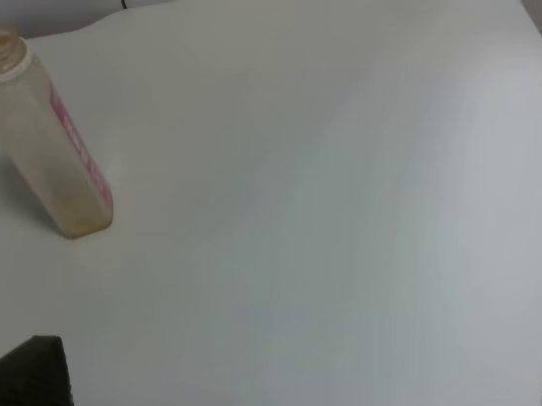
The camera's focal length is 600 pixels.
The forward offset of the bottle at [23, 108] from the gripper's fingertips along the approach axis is 25 centimetres.
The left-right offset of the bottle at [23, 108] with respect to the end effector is 15 centimetres to the left.
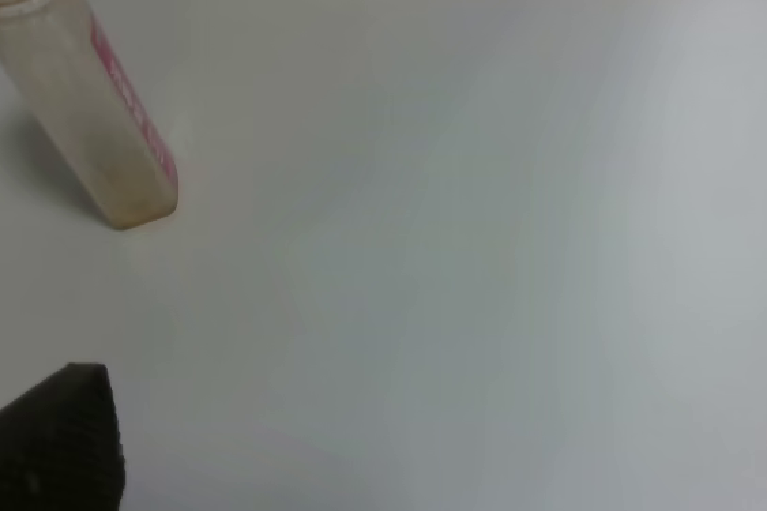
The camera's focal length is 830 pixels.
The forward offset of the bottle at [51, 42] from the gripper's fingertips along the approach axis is 25 centimetres.
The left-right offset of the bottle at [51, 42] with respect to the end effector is 15 centimetres to the left.
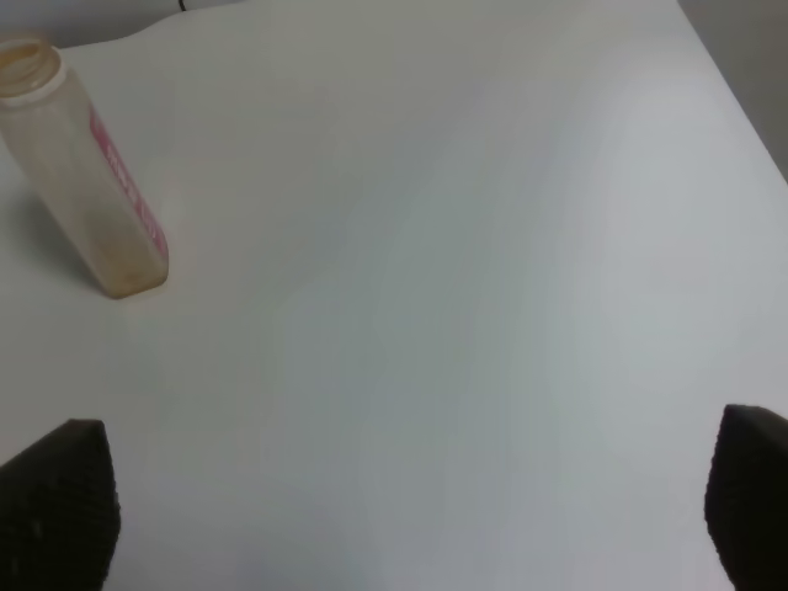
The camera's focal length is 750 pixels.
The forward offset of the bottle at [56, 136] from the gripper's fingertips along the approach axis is 25 centimetres.
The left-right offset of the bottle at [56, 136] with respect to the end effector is 15 centimetres to the left.
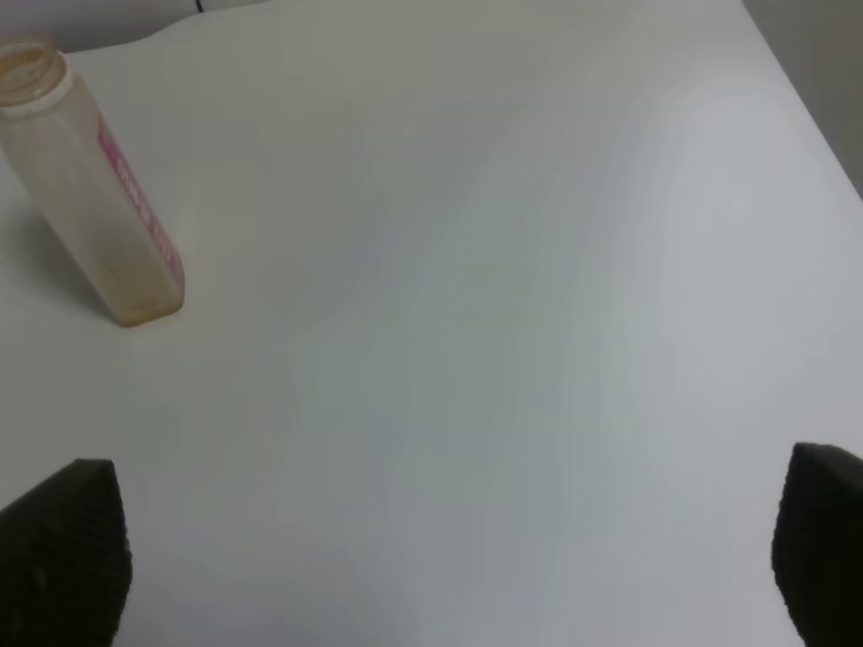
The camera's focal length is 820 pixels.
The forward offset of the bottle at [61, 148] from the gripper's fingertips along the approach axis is 25 centimetres.
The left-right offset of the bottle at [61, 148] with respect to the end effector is 15 centimetres to the left.
